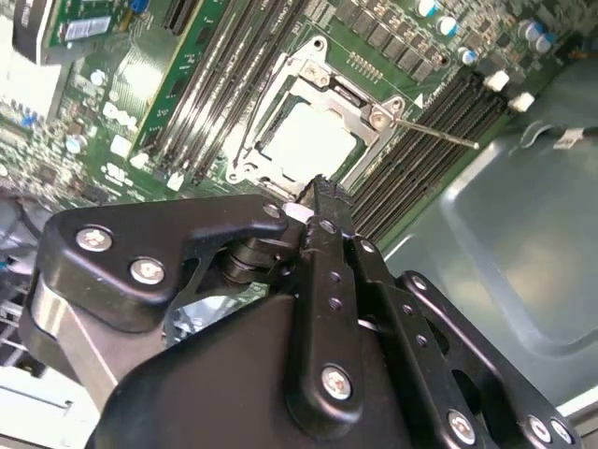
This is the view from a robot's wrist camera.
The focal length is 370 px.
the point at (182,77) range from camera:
0.191 m
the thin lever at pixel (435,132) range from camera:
0.219 m
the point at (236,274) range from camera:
0.107 m
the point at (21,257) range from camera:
0.285 m
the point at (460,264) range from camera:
0.203 m
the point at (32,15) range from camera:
0.129 m
